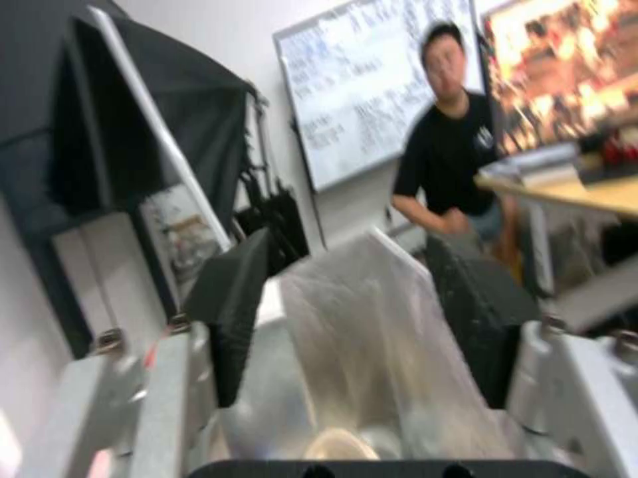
**Report the depth value at the whiteboard at pixel (359, 100). Answer in m.**
2.83 metres.

**How far is the point at (541, 66) from the whiteboard at pixel (359, 100) (m)?**
1.93 metres.

**The point at (337, 125) vs the point at (36, 132): how much deeper into the scene is the first (m)?**
2.10 metres.

**So how far away from us is the point at (176, 22) in this picture (m)?**
2.59 metres.

**Estimate the distance that separates the point at (176, 22) and the point at (607, 197). Answer in m.**
2.88 metres.

**Is the distance from the camera to the point at (368, 184) smaller than the distance from the camera to the point at (541, 66)? (yes/no)**
No.

**Tell me the distance from the viewpoint to the point at (607, 197). Answer in m.**
0.85 metres.

**What is the distance between the camera and the point at (159, 121) (m)?**
1.05 metres.

